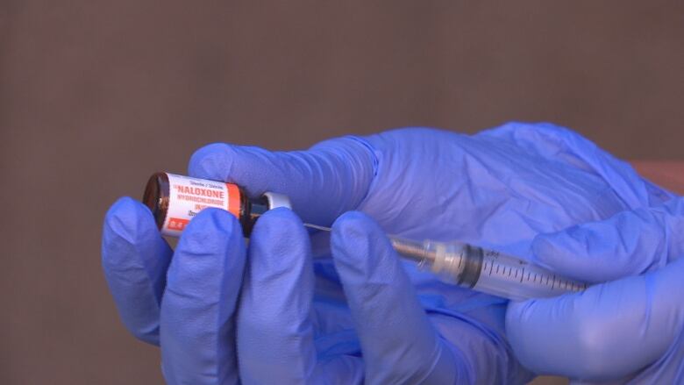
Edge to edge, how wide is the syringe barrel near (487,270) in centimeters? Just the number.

1.1

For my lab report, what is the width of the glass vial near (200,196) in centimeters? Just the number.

1.4

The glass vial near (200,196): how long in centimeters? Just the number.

3.4

